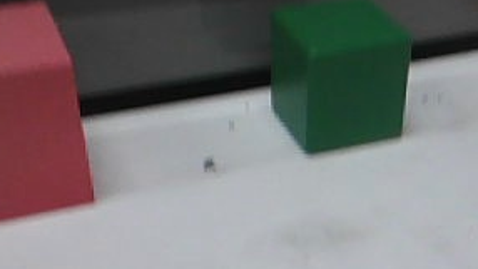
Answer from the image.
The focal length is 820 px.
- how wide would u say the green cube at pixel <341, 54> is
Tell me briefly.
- Around 2.5 inches, I'd say.
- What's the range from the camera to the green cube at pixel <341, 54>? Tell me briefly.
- 13.8 inches.
